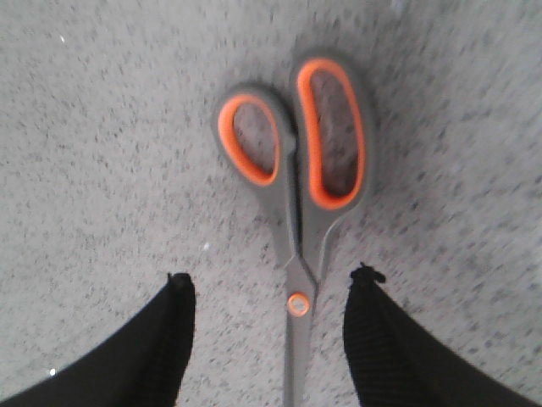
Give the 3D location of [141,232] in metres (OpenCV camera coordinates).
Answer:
(-0.079, 0.028, 0.252)

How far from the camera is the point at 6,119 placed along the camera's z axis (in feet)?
0.94

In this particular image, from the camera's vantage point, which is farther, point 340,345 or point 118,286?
point 118,286

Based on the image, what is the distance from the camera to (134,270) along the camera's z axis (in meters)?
0.26

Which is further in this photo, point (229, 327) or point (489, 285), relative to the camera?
point (229, 327)

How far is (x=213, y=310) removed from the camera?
24.0 cm

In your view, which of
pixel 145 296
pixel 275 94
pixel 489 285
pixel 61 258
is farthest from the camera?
pixel 61 258

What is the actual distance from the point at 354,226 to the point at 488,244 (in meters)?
0.05

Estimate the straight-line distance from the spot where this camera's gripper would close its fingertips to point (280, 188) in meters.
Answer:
0.08

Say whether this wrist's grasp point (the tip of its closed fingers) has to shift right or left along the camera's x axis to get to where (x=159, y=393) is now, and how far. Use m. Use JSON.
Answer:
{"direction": "left", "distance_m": 0.022}

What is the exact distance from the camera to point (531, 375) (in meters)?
0.17

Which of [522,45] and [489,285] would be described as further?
[489,285]

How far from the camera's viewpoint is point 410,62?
6.53 inches

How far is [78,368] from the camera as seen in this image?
0.07m

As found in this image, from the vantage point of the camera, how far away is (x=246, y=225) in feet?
0.71

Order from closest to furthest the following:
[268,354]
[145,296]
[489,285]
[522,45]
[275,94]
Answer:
1. [522,45]
2. [489,285]
3. [275,94]
4. [268,354]
5. [145,296]

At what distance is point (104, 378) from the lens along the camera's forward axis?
67 millimetres

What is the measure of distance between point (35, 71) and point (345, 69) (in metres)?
0.20

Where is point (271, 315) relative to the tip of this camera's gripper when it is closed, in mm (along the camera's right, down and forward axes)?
(0, 35, 106)

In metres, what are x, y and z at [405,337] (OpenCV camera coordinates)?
(0.026, 0.030, 0.083)

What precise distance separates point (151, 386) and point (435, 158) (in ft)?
0.45

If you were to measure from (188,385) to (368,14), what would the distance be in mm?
233

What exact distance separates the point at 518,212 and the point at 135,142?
19.2cm

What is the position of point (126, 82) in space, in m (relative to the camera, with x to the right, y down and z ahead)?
(-0.080, -0.058, 0.233)

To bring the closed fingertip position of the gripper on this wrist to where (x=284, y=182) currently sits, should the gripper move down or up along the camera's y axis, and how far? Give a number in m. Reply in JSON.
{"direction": "up", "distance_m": 0.035}

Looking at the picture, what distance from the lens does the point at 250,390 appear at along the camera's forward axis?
24.0 cm

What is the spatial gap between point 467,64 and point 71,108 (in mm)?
218
